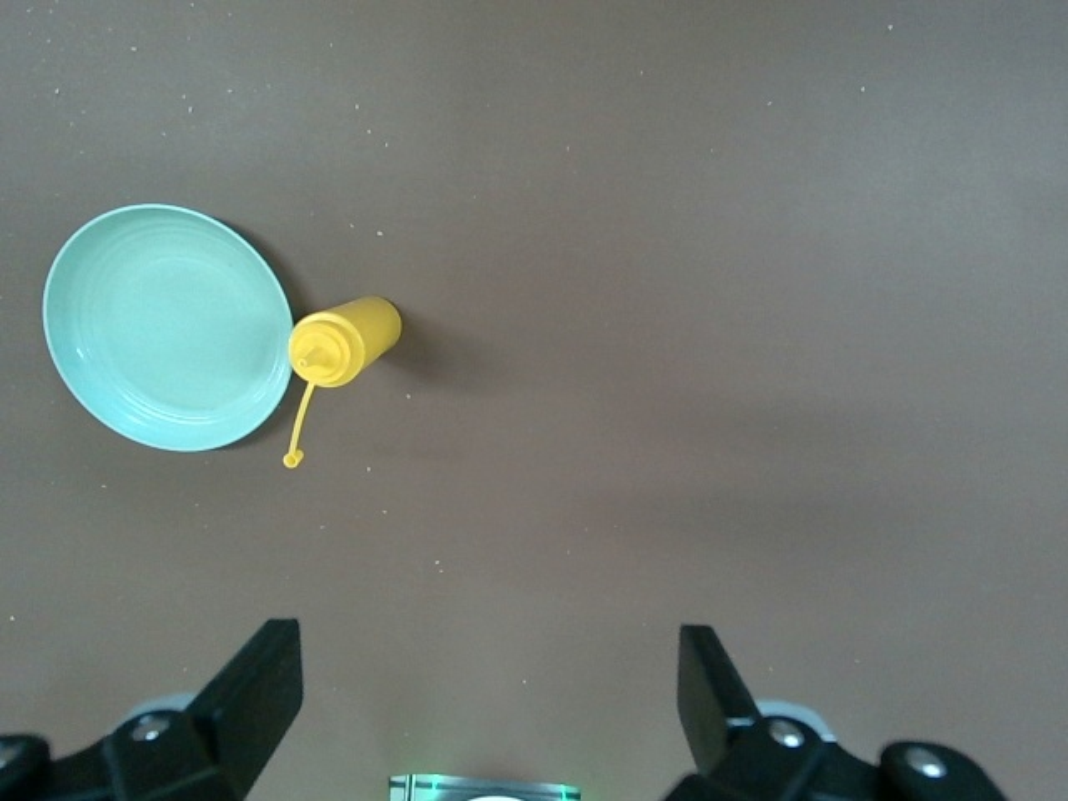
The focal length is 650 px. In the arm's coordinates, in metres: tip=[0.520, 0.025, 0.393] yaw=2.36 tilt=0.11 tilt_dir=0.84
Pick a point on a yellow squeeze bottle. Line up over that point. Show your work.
Yellow squeeze bottle: pixel (339, 341)
Where the gripper would land: (518, 370)
Error right in the image: about -0.104 m
Error up in the image: about 0.046 m
Image right, in the arm's axes = (cos(yaw), sin(yaw)) = (cos(2.36), sin(2.36)) = (-0.710, 0.704)
Image up, in the arm's axes = (-sin(yaw), cos(yaw)) = (-0.704, -0.710)
Move = error right * image right + error up * image up = -0.104 * (-0.710, 0.704) + 0.046 * (-0.704, -0.710) = (0.041, -0.106) m
New position = tip + move = (0.520, 0.025) + (0.041, -0.106) = (0.561, -0.081) m
Length of the move = sqrt(0.041^2 + (-0.106)^2) = 0.114 m
Lined up already (within 0.02 m)? 0.114 >= 0.02, so no
